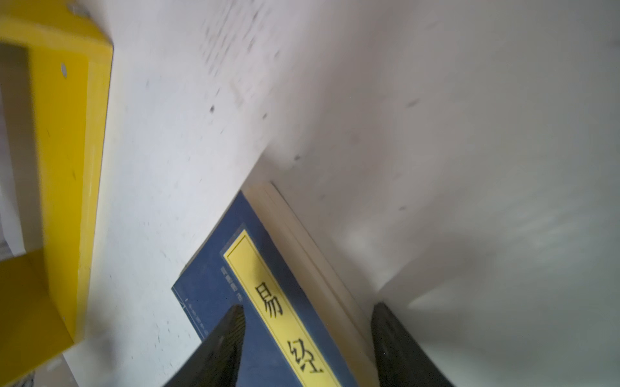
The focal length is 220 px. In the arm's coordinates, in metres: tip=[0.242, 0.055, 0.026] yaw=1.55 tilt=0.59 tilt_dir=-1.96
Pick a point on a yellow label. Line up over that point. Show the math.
Yellow label: pixel (285, 325)
Where the gripper would land: (306, 314)
Offset right in the image: about -0.008 m
Offset up in the image: about -0.005 m
Image right, in the arm's axes = (cos(yaw), sin(yaw)) = (cos(1.55), sin(1.55)) = (0.021, 1.000)
Image up, in the arm's axes = (-sin(yaw), cos(yaw)) = (-1.000, 0.021)
Move = offset right * image right + offset up * image up = -0.008 * (0.021, 1.000) + (-0.005) * (-1.000, 0.021) = (0.005, -0.008) m
Goal = tip + move = (0.242, 0.055) + (0.005, -0.008) = (0.247, 0.047) m
Length of the move = sqrt(0.005^2 + (-0.008)^2) = 0.009 m
Already lined up (within 0.02 m)? 0.009 < 0.02, so yes
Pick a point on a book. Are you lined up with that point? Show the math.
Book: pixel (259, 265)
Where the gripper would land: (306, 314)
Offset right in the image: about -0.022 m
Offset up in the image: about 0.018 m
Image right, in the arm's axes = (cos(yaw), sin(yaw)) = (cos(1.55), sin(1.55)) = (0.021, 1.000)
Image up, in the arm's axes = (-sin(yaw), cos(yaw)) = (-1.000, 0.021)
Move = offset right * image right + offset up * image up = -0.022 * (0.021, 1.000) + 0.018 * (-1.000, 0.021) = (-0.018, -0.022) m
Goal = tip + move = (0.242, 0.055) + (-0.018, -0.022) = (0.224, 0.033) m
Length of the move = sqrt((-0.018)^2 + (-0.022)^2) = 0.028 m
Lined up (within 0.02 m)? 0.028 >= 0.02, so no
